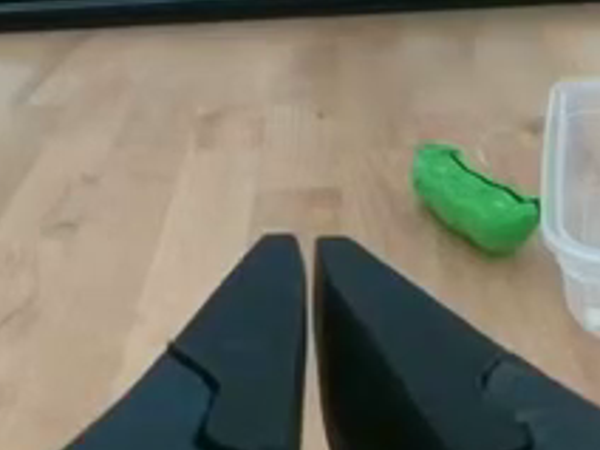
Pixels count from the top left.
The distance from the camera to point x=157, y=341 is 15.9 inches.
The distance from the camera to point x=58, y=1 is 31.2 inches.
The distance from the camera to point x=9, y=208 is 20.0 inches.
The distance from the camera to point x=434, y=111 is 22.9 inches.
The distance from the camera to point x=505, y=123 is 22.3 inches.
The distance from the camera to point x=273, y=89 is 24.7 inches.
